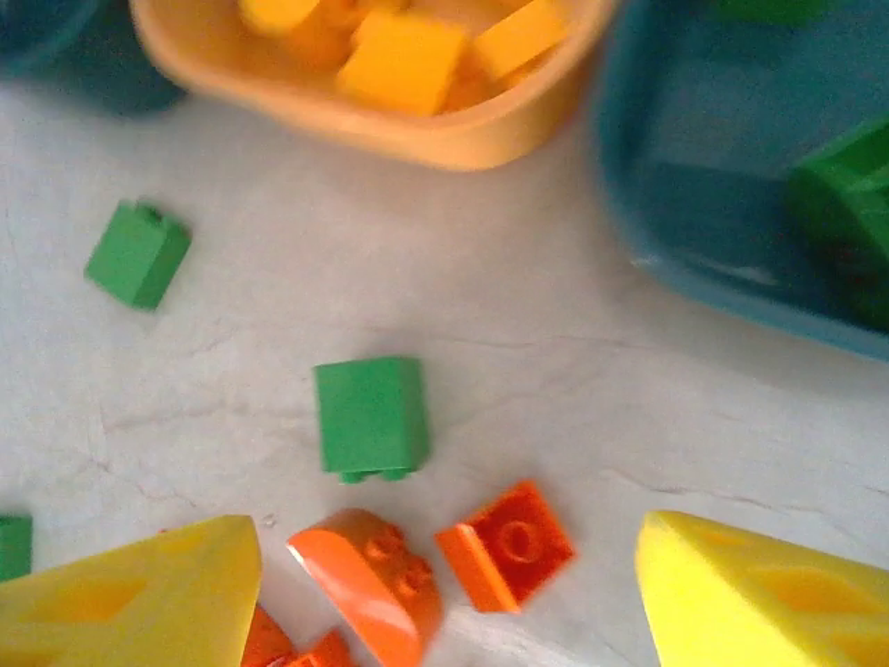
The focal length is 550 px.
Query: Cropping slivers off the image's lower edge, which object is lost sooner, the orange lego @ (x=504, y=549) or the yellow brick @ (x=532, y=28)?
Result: The orange lego
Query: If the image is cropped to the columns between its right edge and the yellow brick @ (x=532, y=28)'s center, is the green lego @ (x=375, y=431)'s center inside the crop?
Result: No
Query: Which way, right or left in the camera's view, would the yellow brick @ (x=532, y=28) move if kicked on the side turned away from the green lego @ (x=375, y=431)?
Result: Left
